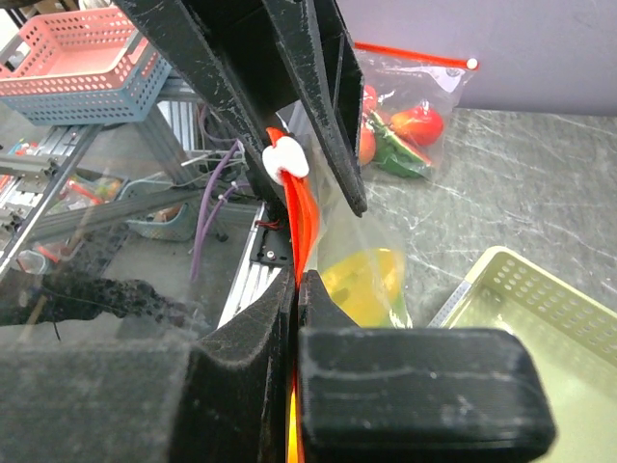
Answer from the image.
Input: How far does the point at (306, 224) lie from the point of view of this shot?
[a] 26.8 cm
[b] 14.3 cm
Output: [b]
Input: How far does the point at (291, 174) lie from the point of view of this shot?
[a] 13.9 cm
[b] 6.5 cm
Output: [a]
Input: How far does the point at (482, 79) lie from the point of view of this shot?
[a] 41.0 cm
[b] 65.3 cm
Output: [b]
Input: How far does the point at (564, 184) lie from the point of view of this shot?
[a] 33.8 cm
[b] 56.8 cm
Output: [b]
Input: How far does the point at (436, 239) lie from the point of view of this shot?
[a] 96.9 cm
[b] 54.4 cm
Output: [b]
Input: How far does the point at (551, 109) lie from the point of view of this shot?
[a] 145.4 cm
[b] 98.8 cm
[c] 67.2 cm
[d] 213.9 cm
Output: [c]
